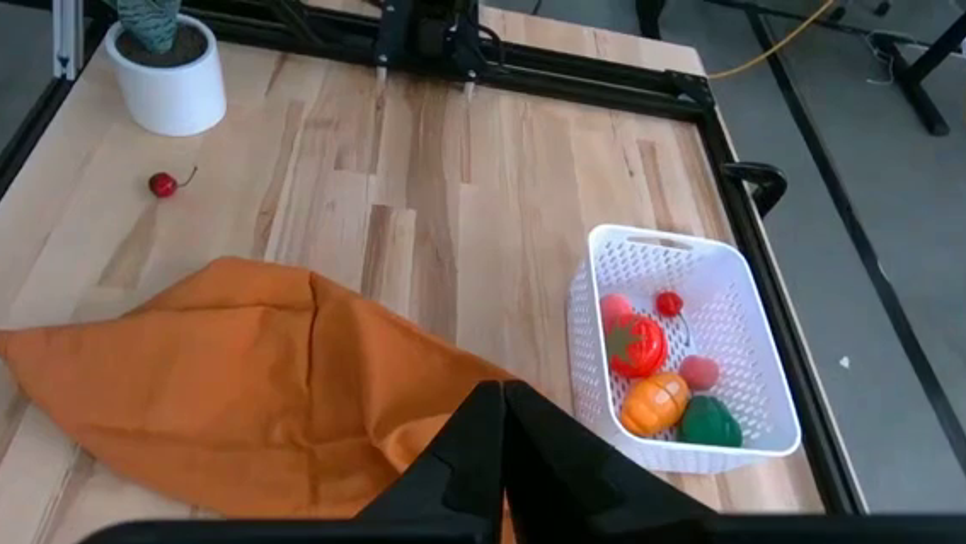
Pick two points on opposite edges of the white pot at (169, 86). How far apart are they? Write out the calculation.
Real size ≈ 9.0 cm
Opposite edges: (119, 83), (221, 70)
Apparent size = √((221 - 119)² + (83 - 70)²) = 103 px
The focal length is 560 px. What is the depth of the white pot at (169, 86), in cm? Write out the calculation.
Distance from the camera = focal length · real size / apparent size = 560 · 9.0 / 103 = 48.9 cm
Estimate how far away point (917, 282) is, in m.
1.972
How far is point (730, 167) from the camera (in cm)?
65.6
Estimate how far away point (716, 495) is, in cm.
45.1
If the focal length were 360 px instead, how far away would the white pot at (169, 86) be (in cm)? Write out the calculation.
Distance from the camera = focal length · real size / apparent size = 360 · 9.0 / 103 = 31.5 cm
